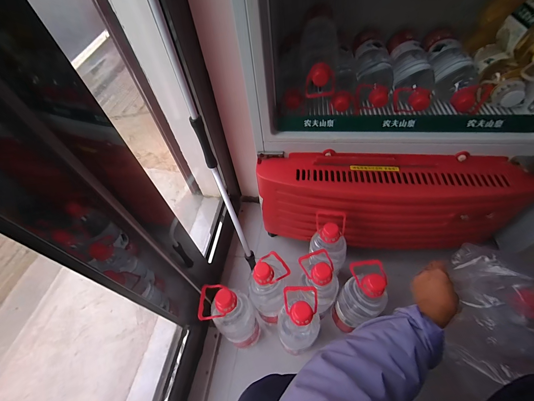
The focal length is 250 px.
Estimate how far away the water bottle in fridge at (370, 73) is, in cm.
62.9
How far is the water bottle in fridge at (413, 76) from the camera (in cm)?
60.4
